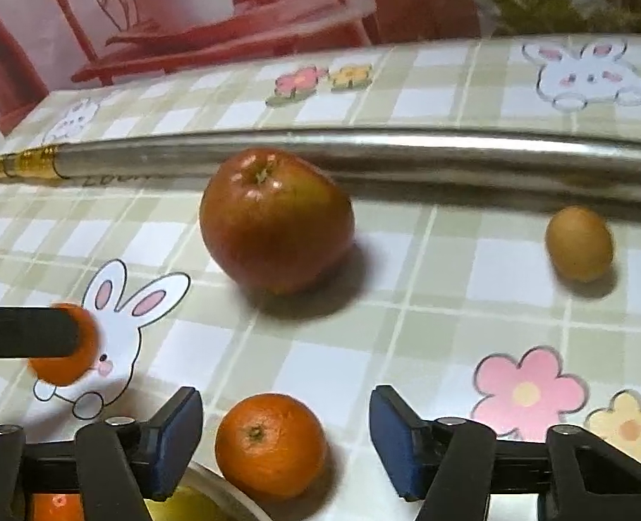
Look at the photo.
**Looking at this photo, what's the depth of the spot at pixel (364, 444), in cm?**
17.7 centimetres

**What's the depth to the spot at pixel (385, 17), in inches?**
21.3 inches

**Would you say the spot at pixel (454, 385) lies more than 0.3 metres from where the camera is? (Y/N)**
N

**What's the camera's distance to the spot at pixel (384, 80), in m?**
0.333 metres

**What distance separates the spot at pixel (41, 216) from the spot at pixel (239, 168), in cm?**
23.4 centimetres

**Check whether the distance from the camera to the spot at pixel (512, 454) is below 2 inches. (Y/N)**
N

